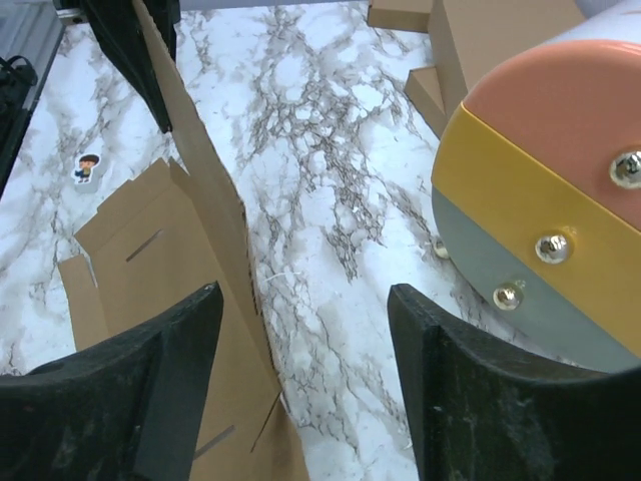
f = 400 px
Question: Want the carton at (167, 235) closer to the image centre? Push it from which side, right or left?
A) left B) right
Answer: A

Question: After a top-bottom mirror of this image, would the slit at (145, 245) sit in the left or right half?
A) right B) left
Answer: B

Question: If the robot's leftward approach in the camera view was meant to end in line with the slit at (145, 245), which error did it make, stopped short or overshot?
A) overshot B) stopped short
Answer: B

